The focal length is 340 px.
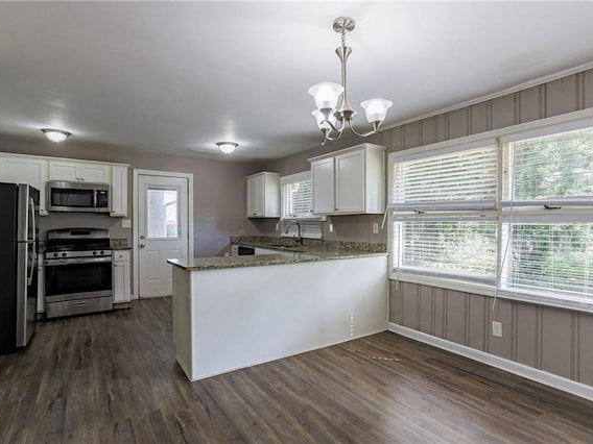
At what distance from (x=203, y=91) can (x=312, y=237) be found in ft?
9.29

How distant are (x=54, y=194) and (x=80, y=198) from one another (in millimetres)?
296

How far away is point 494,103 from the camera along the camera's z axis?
9.69 feet

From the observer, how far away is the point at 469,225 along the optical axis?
318cm

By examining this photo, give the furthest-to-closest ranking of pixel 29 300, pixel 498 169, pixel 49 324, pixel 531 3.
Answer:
pixel 49 324 → pixel 29 300 → pixel 498 169 → pixel 531 3

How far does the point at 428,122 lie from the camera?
3518 mm

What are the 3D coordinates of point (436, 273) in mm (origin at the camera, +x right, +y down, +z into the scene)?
(1437, 528, 3446)

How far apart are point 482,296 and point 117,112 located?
3970 millimetres

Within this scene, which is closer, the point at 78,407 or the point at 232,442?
the point at 232,442

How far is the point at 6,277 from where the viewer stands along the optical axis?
128 inches

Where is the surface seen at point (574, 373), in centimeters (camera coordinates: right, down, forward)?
(205, 112, 247)

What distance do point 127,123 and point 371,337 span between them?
3625 millimetres

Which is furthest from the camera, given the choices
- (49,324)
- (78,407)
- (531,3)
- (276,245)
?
(276,245)

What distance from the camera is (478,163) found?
10.1 feet

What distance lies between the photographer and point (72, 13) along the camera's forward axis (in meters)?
1.86

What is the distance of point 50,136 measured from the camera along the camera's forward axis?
162 inches

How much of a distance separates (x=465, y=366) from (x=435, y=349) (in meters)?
0.39

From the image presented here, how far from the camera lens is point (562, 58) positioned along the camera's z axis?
2299 mm

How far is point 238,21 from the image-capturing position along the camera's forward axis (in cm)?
190

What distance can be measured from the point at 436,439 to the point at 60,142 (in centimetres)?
529

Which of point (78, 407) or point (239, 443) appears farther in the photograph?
point (78, 407)

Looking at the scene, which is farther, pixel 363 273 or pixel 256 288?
pixel 363 273

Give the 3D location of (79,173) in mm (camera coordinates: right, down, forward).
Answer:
(-3021, -678, 4787)
